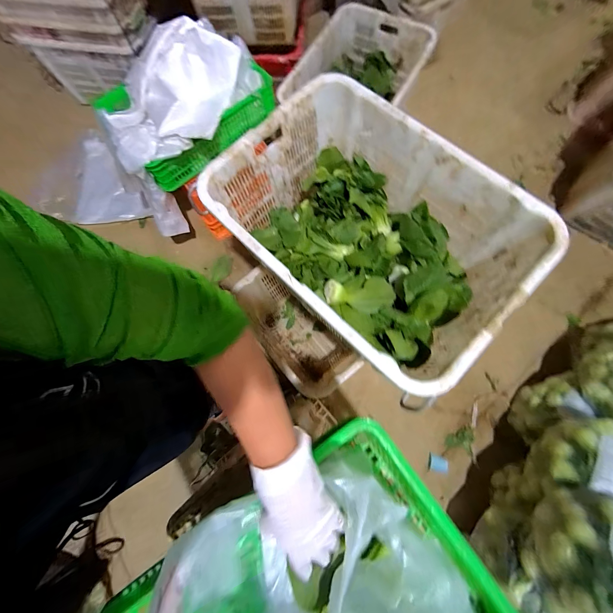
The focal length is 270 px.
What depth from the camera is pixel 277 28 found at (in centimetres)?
111.9

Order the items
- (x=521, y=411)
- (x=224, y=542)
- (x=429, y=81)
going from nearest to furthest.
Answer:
(x=224, y=542) → (x=521, y=411) → (x=429, y=81)

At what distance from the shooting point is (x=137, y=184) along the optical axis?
3.526 ft

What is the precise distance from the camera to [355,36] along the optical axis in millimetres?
1281

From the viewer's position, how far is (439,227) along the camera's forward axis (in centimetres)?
74.5

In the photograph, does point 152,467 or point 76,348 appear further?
point 152,467

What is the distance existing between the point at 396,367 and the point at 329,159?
2.269ft

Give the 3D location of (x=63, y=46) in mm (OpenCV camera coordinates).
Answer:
(-1117, -1196, 1232)

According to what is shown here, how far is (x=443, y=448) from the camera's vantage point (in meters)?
1.093

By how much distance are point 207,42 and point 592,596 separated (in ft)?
6.265

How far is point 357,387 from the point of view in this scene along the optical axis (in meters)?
1.129

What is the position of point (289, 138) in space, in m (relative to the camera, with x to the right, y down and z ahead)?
(-0.044, -0.443, 0.704)

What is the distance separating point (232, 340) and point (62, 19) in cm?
180.9

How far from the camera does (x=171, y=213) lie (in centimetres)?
114.5

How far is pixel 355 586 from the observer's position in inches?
12.63

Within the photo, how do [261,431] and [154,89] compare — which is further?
[154,89]

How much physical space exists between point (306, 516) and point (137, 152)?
3.813 feet

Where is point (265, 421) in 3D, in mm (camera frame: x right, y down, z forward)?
(-39, 110, 257)

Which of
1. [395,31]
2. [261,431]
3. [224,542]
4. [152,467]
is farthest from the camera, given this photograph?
[395,31]

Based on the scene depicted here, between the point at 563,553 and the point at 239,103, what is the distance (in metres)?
1.654

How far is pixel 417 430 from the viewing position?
1073 millimetres

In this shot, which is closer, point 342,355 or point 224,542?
point 224,542

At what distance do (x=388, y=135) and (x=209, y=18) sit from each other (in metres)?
1.064
